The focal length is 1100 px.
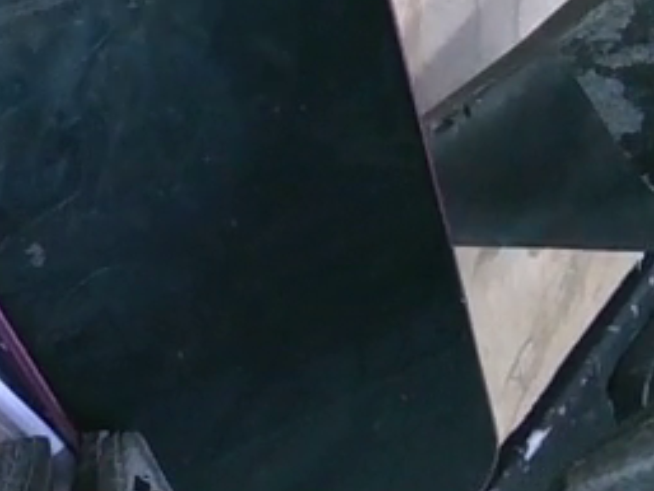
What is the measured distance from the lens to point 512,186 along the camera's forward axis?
0.661 ft

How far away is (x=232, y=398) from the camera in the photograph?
157 mm

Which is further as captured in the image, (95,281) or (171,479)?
(171,479)

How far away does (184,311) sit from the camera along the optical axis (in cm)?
14.5

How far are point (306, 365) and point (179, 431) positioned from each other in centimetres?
2.5

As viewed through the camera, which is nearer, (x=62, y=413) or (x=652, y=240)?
(x=62, y=413)

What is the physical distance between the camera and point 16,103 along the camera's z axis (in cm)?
11.7

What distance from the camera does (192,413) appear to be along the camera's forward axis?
152 millimetres

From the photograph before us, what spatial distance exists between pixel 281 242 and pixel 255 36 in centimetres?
3.1

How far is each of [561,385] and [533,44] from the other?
0.138 metres

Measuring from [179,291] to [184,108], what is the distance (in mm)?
25

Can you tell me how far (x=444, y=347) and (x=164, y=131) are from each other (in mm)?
79

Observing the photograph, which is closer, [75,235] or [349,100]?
[75,235]

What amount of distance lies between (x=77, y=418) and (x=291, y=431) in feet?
0.139

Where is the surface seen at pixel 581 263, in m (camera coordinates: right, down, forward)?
(0.066, 0.005, 0.310)

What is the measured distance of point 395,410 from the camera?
0.621ft

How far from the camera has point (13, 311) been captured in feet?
0.410

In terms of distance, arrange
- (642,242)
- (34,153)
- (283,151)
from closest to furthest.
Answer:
(34,153) < (283,151) < (642,242)

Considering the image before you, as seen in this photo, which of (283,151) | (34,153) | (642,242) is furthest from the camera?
(642,242)

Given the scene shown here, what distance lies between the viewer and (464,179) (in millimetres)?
197

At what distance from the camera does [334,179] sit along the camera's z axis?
0.159 m

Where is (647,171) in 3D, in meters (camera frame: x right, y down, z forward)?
(0.056, -0.013, 0.210)

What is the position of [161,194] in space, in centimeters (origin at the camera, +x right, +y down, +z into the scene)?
(-2.1, -0.6, 13.5)
